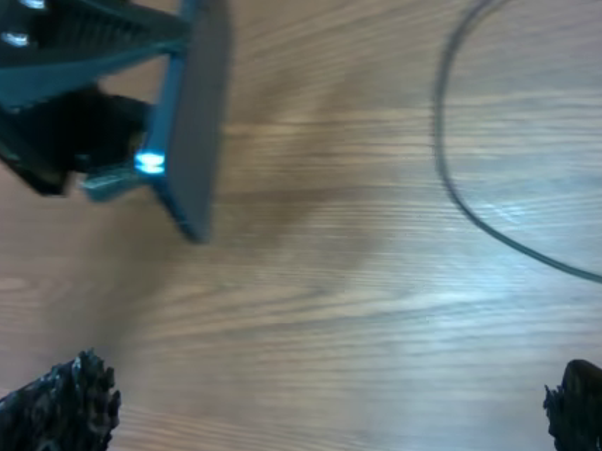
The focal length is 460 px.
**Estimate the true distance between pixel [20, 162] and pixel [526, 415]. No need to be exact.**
Roughly 35cm

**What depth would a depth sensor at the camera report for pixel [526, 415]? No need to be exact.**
Roughly 31cm

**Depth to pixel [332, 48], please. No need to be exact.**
Roughly 44cm

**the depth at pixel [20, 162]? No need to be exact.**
Roughly 23cm

